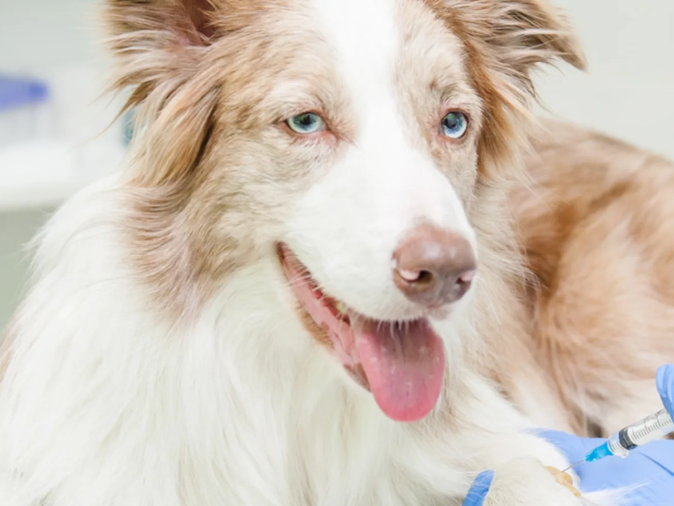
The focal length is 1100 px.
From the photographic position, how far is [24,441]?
1.27 meters

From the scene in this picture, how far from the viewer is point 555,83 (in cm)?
268

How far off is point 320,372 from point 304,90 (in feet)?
1.04

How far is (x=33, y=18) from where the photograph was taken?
104 inches

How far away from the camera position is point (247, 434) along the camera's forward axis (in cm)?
126

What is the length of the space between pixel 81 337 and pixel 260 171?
278 mm

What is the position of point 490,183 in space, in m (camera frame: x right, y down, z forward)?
(0.19, -0.09, 1.36)

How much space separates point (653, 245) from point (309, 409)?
742 millimetres

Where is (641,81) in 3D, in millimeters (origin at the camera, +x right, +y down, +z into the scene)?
(695, -391, 2476)

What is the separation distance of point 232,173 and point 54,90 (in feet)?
4.79

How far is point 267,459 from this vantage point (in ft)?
4.15

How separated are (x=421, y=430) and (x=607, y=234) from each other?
597mm

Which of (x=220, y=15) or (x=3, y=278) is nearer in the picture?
(x=220, y=15)

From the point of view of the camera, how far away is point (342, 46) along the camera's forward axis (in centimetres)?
117

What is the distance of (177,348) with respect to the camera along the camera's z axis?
1233mm

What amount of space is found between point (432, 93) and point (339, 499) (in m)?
0.48

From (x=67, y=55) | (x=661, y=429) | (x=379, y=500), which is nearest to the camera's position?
(x=661, y=429)

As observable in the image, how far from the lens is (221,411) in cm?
125

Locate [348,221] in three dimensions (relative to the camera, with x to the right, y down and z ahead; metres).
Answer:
(0.01, -0.03, 1.08)

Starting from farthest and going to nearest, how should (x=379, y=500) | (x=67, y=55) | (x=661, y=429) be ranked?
(x=67, y=55), (x=379, y=500), (x=661, y=429)

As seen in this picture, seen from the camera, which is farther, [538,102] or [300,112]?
[538,102]

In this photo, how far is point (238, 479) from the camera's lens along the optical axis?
125 centimetres
